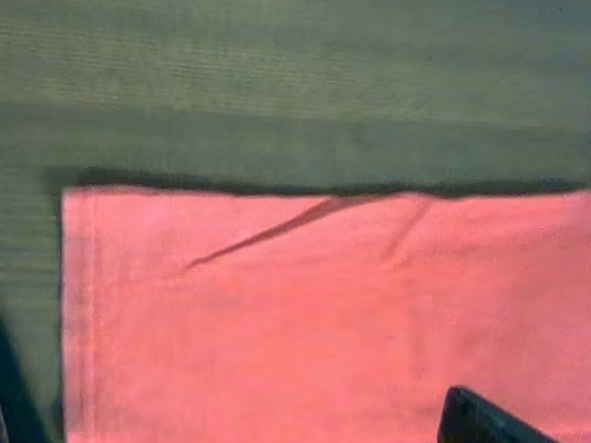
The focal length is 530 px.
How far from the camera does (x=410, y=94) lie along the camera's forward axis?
296mm

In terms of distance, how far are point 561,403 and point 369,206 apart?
0.15 metres

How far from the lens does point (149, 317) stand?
0.804 ft

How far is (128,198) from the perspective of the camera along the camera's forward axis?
247 mm

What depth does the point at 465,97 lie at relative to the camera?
12.02 inches

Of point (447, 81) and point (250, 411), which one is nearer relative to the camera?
point (250, 411)

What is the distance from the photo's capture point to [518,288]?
305 mm

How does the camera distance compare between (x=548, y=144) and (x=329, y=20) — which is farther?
(x=548, y=144)

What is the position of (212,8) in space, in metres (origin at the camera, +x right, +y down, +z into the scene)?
(-0.043, -0.109, 0.267)

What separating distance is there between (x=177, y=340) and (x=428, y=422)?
139 mm

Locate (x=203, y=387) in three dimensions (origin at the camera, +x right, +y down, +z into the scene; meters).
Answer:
(-0.045, 0.081, 0.250)

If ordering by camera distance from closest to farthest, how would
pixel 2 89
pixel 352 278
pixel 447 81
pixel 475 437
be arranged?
pixel 475 437 < pixel 2 89 < pixel 352 278 < pixel 447 81

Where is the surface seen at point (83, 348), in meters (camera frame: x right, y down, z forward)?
(-0.100, 0.060, 0.235)

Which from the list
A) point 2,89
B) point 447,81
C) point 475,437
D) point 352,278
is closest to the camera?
point 475,437

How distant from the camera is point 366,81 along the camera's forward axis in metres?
0.29

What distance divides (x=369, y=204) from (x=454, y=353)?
0.300 ft

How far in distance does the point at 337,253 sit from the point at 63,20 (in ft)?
0.59

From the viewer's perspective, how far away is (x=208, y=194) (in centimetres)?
25.7

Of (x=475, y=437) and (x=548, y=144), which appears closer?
(x=475, y=437)

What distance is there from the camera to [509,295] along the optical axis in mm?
303

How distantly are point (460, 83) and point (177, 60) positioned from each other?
15.6 centimetres

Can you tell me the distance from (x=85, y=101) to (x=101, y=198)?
0.05 metres

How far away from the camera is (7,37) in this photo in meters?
0.24
